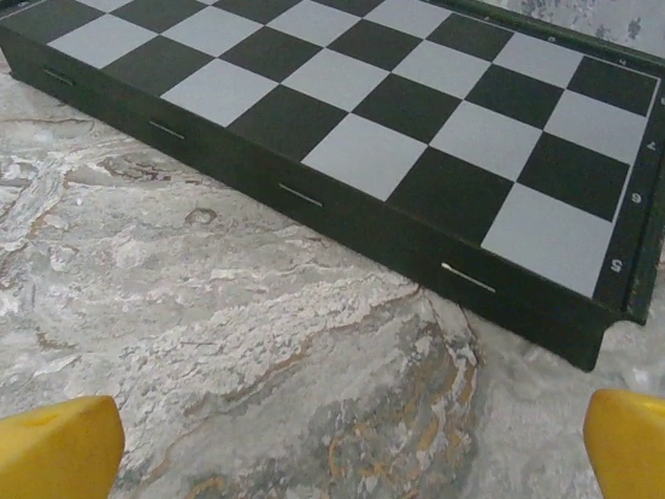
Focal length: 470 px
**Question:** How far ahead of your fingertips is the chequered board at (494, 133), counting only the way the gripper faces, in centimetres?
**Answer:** 14.2 cm.

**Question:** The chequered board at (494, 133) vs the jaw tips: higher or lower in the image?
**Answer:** Higher.

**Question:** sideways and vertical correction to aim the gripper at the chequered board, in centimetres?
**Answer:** Right: 6.5 cm and up: 2.5 cm.

